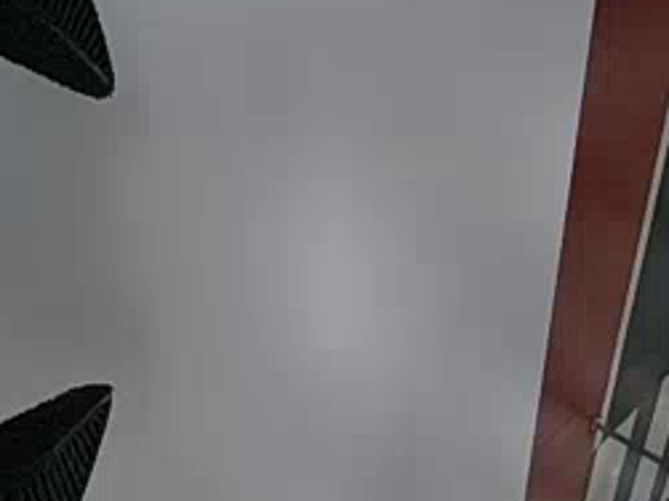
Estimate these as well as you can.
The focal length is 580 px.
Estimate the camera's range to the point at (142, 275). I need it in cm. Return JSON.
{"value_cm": 27.5}
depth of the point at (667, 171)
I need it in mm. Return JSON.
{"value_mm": 2878}
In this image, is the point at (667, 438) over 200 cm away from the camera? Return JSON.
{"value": true}
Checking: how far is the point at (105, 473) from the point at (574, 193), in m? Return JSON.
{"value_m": 2.286}
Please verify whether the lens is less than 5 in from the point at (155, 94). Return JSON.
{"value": false}
